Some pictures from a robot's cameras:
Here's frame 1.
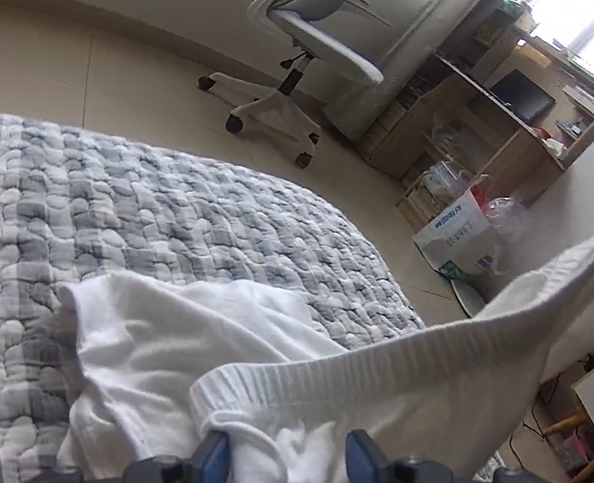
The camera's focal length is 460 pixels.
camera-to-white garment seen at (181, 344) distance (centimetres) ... 18.6
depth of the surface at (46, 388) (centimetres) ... 16.8
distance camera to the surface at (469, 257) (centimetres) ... 175.8
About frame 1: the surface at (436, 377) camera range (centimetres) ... 15.4
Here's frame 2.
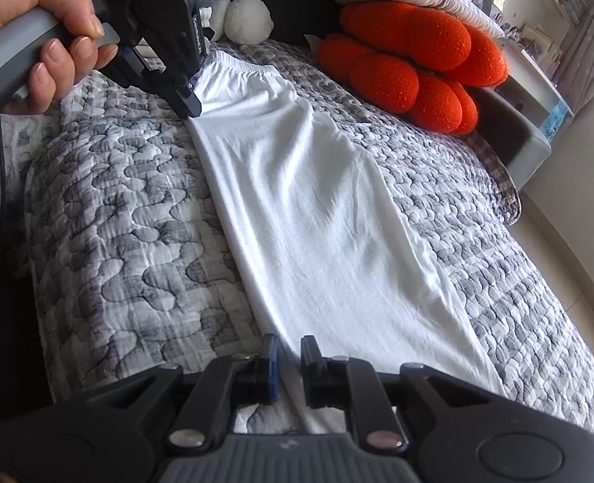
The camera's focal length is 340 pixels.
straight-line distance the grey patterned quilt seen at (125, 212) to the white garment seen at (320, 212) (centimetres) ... 13.5
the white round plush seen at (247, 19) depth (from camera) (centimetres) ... 52.6
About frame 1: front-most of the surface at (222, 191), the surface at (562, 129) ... surface at (222, 191)
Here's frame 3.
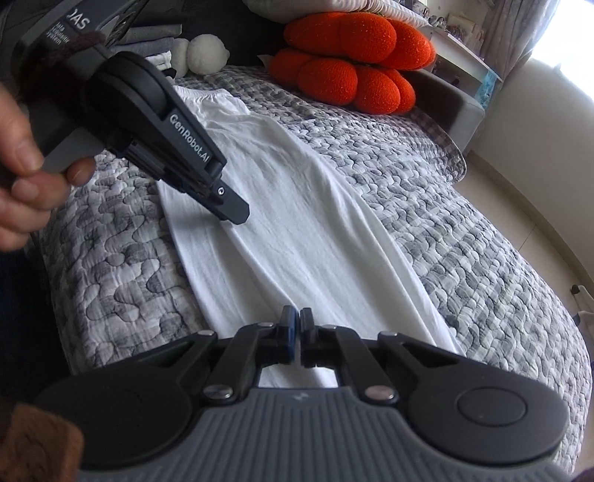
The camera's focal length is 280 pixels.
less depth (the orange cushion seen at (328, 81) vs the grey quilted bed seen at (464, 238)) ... grey quilted bed
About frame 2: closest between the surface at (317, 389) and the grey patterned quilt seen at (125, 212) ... surface at (317, 389)
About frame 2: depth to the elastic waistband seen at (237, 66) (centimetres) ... 36.5
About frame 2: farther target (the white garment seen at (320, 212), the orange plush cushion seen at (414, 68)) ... orange plush cushion
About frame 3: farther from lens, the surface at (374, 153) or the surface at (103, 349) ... surface at (374, 153)
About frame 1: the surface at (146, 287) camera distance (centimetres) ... 20.2
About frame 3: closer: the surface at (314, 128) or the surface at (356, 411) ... surface at (356, 411)
